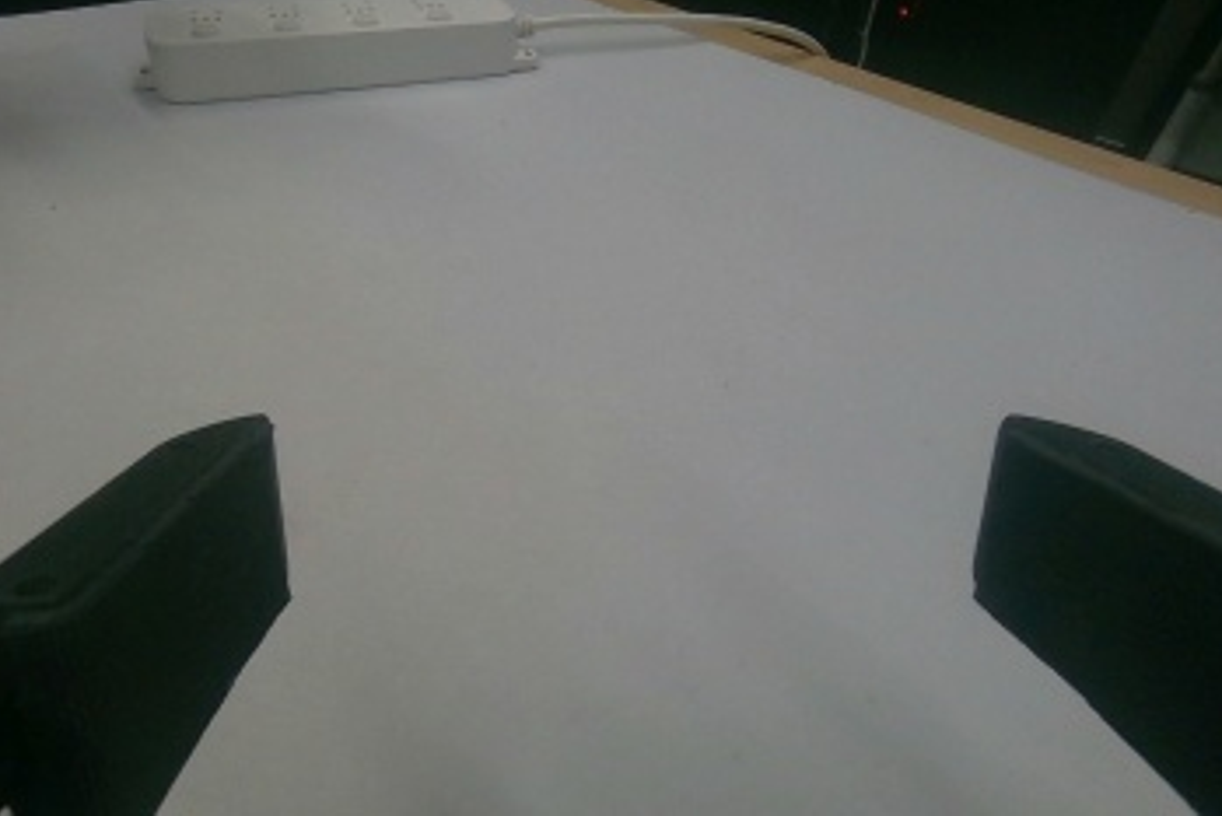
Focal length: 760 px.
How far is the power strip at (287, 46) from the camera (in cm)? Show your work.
True span ≈ 19.8 cm
Endpoints: (150, 59), (516, 27)
Span in pixels = √((516 - 150)² + (59 - 27)²) = 367 px
Depth = focal length × true span / span in pixels = 760 × 19.8 / 367 = 41.0 cm
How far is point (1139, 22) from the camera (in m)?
1.232
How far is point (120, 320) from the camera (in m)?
0.262
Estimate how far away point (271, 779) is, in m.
0.152
